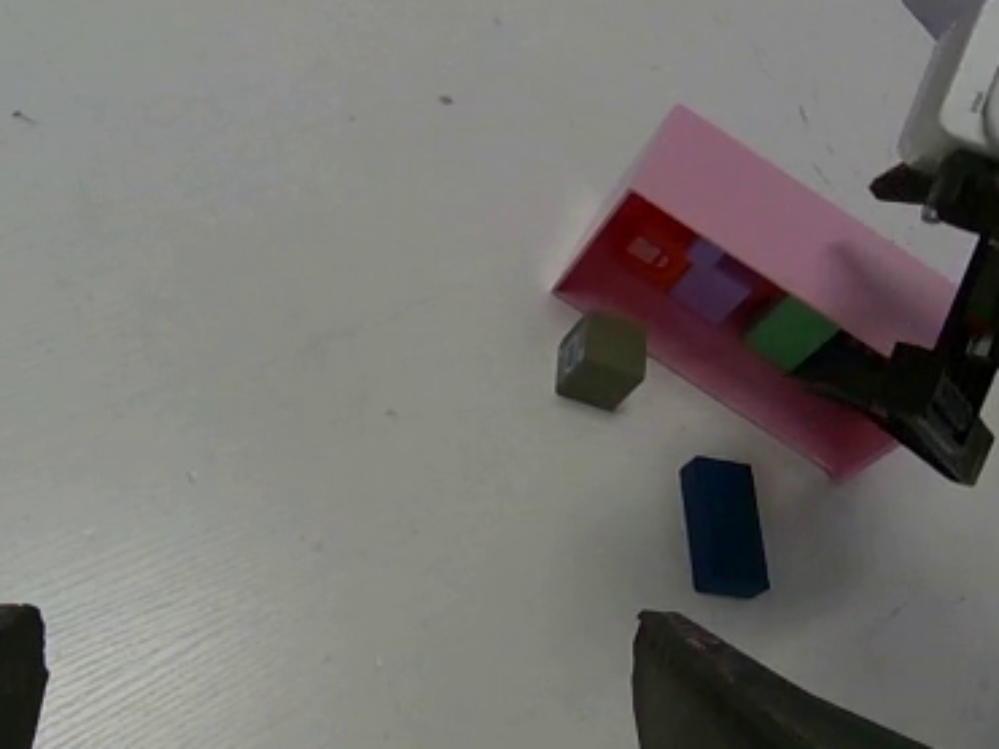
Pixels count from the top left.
Measure the sideways offset of the dark block at pixel (x=725, y=529) from the jaws. Report lengths in inches.
6.1 inches right
Must the end effector translate rightward to align with the green block at pixel (x=790, y=335)?
yes
How far should the end effector advance along its axis to be level with the dark block at pixel (x=725, y=529), in inches?
about 7.9 inches
How far left/right must the TCP travel to sit in line with the red block at pixel (x=639, y=262), in inches?
5.0 inches right
How far should you strafe to line up with the purple block at pixel (x=709, y=284), in inches?
6.3 inches right
Test item: indicate whether the grey-green block at pixel (x=601, y=362) is located left or right of the gripper.
right
How far is the grey-green block at pixel (x=601, y=362) beyond where the jaws currently end, along the gripper axis, in inches?
about 10.0 inches
